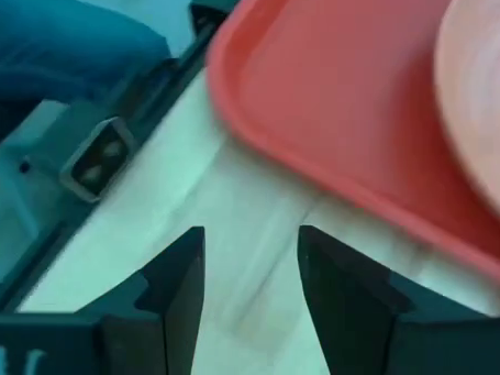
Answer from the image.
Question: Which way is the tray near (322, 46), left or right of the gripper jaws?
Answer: My answer: right.

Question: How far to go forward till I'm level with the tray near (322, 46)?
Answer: About 6.7 inches.

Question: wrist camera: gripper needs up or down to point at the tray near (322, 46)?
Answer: Nudge it up.

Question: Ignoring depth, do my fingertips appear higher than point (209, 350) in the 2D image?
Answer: Yes.

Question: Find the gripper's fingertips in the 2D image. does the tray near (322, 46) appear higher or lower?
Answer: The tray near (322, 46) is higher in the 2D image.

